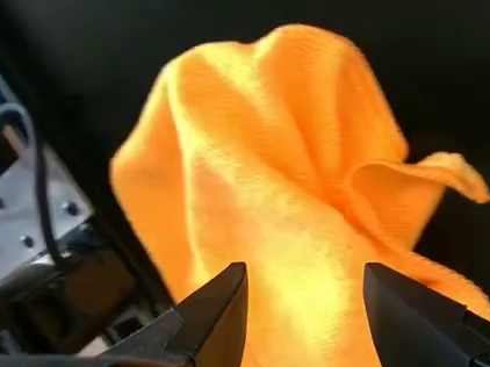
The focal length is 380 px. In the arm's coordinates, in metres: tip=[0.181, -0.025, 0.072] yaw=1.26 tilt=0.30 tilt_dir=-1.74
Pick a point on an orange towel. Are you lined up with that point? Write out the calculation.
Orange towel: pixel (293, 163)
Going straight down, the gripper lands at: (329, 224)
Offset right in the image ≈ -0.018 m
Offset up in the image ≈ 0.019 m
Image right, in the arm's axes = (cos(yaw), sin(yaw)) = (cos(1.26), sin(1.26)) = (0.306, 0.952)
Image up, in the arm's axes = (-sin(yaw), cos(yaw)) = (-0.952, 0.306)
Move = offset right × image right + offset up × image up = -0.018 × (0.306, 0.952) + 0.019 × (-0.952, 0.306) = (-0.024, -0.011) m
Goal = tip + move = (0.181, -0.025) + (-0.024, -0.011) = (0.157, -0.036) m
Length of the move = √((-0.024)² + (-0.011)²) = 0.026 m
Lined up (within 0.02 m)? 0.026 ≥ 0.02, so no
